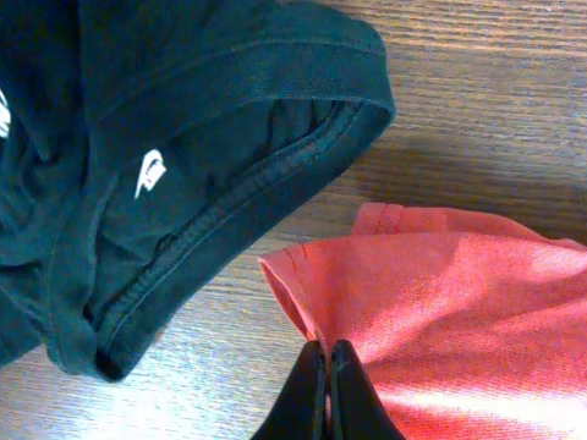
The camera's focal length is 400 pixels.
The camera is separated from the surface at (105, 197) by 143 millimetres.
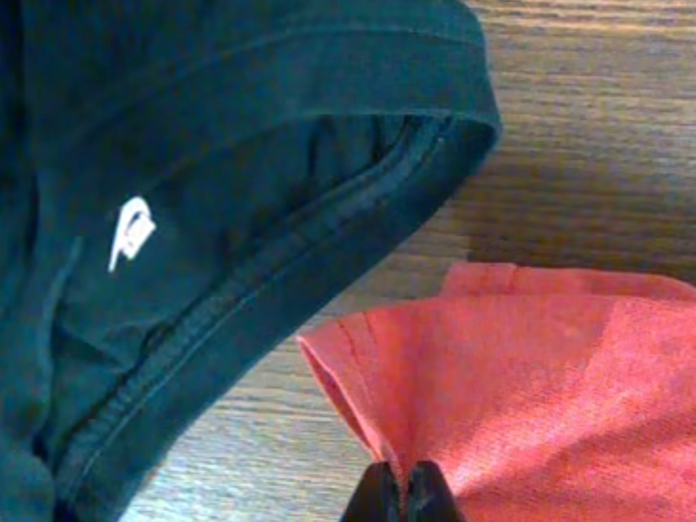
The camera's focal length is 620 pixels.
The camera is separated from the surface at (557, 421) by 135 millimetres.
